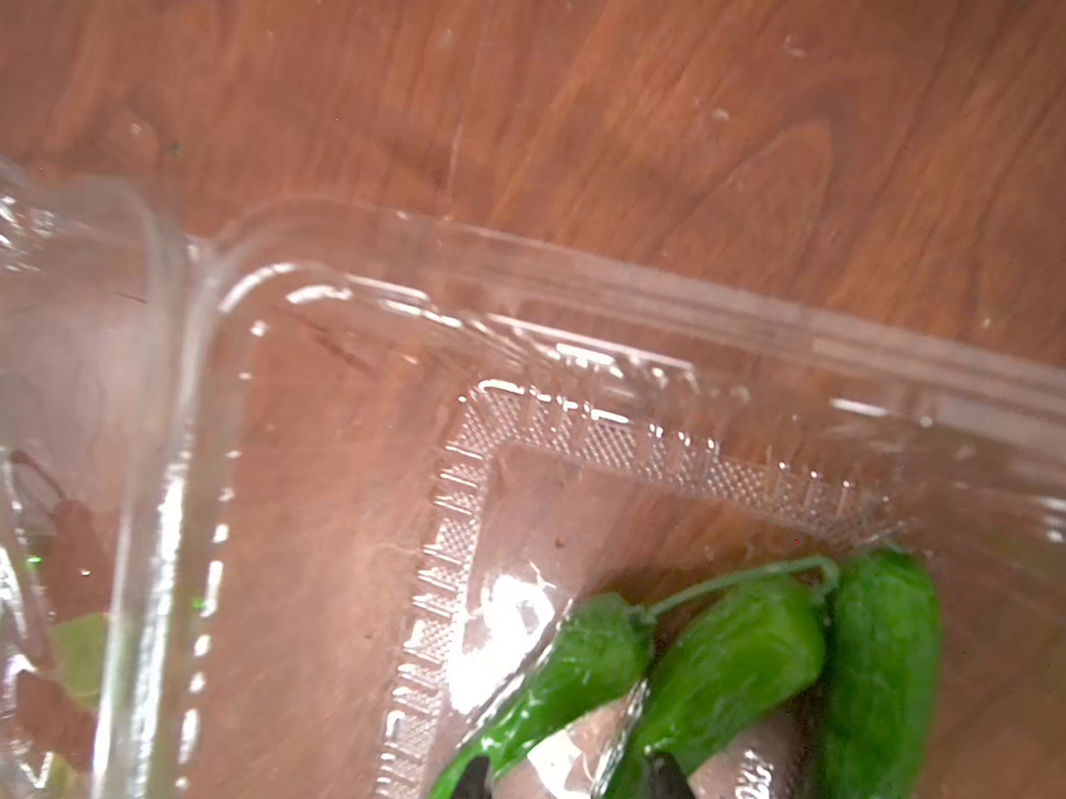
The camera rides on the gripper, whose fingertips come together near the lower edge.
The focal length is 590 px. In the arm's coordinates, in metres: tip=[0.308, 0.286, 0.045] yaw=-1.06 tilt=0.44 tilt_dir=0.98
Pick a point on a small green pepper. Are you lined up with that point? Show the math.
Small green pepper: pixel (886, 613)
Where the gripper would land: (614, 716)
Offset right in the image ≈ 0.048 m
Offset up in the image ≈ 0.026 m
Image right, in the arm's axes = (cos(yaw), sin(yaw)) = (cos(-1.06), sin(-1.06)) = (0.489, -0.872)
Image up, in the arm's axes = (-sin(yaw), cos(yaw)) = (0.872, 0.489)
Move = offset right × image right + offset up × image up = 0.048 × (0.489, -0.872) + 0.026 × (0.872, 0.489) = (0.046, -0.029) m
Goal = tip + move = (0.308, 0.286) + (0.046, -0.029) = (0.354, 0.257) m
Length of the move = √(0.046² + (-0.029)²) = 0.054 m
Lined up (within 0.02 m)? 0.054 ≥ 0.02, so no
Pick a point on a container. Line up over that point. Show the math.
Container: pixel (279, 467)
Where the gripper would land: (614, 716)
Offset right in the image ≈ -0.081 m
Offset up in the image ≈ 0.045 m
Image right, in the arm's axes = (cos(yaw), sin(yaw)) = (cos(-1.06), sin(-1.06)) = (0.489, -0.872)
Image up, in the arm's axes = (-sin(yaw), cos(yaw)) = (0.872, 0.489)
Move = offset right × image right + offset up × image up = -0.081 × (0.489, -0.872) + 0.045 × (0.872, 0.489) = (0.000, 0.093) m
Goal = tip + move = (0.308, 0.286) + (0.000, 0.093) = (0.308, 0.379) m
Length of the move = √(0.000² + 0.093²) = 0.093 m
Lined up already (within 0.02 m)? 0.093 ≥ 0.02, so no
